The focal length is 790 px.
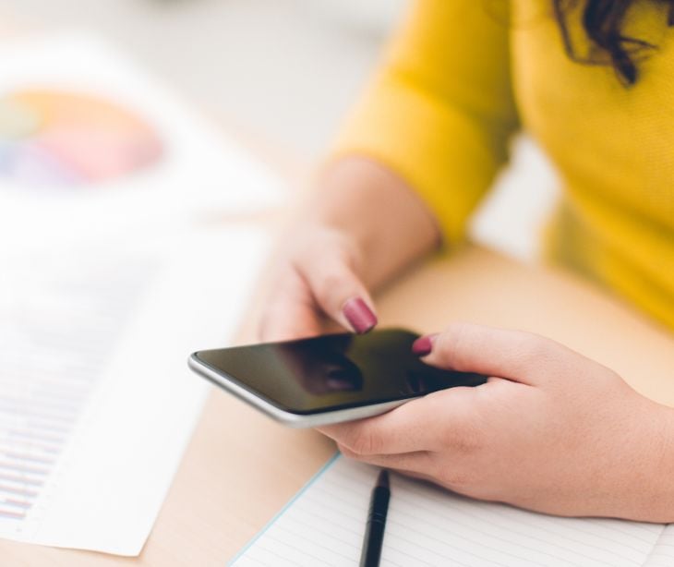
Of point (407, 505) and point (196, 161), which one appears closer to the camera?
point (407, 505)

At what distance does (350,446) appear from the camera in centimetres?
44

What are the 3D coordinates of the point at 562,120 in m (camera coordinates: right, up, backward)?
(0.16, 0.12, -0.57)

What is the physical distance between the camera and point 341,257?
551 millimetres

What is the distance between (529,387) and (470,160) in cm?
32

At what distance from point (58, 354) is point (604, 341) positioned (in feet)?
1.29

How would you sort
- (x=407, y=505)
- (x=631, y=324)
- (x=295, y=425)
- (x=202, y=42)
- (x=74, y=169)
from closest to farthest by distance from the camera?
(x=295, y=425) < (x=407, y=505) < (x=631, y=324) < (x=74, y=169) < (x=202, y=42)

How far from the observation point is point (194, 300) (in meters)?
0.62

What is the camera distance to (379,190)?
2.12 feet

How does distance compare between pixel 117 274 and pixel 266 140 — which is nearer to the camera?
pixel 117 274

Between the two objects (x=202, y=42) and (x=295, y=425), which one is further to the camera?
(x=202, y=42)

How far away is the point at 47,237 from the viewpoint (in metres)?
0.67

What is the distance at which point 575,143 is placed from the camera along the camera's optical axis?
0.57 m

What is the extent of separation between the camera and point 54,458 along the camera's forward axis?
1.56ft

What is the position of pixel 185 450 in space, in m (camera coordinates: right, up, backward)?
(-0.09, -0.10, -0.49)

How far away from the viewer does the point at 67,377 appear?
54 centimetres

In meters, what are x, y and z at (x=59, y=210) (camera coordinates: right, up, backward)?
(-0.25, 0.07, -0.70)

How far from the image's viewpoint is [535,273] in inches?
25.7

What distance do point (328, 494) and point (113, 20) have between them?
1669 mm

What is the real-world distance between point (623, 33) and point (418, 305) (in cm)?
24

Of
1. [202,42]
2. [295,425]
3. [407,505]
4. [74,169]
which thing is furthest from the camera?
[202,42]

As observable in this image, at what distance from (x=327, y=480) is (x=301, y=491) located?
2 centimetres

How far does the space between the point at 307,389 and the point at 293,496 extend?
0.08 metres
